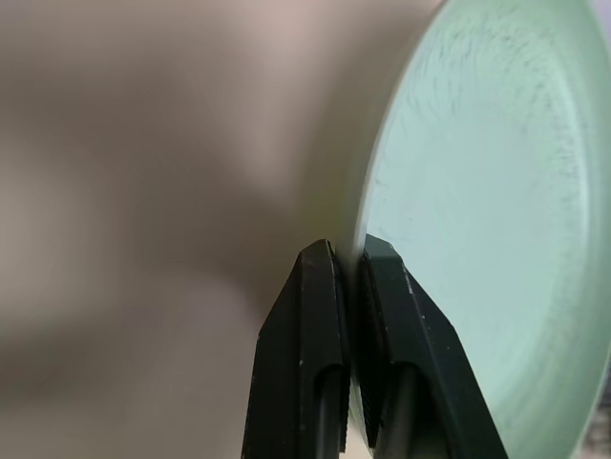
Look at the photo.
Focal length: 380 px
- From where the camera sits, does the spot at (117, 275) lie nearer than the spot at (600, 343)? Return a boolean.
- true
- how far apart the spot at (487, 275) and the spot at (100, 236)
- 13.8 cm
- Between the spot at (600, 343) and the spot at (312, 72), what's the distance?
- 18.5 cm
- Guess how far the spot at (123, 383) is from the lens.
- 8.4 cm
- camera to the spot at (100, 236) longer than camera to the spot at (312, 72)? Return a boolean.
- false
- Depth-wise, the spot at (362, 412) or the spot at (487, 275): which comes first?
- the spot at (362, 412)
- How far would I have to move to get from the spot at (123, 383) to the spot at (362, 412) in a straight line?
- 5.3 cm
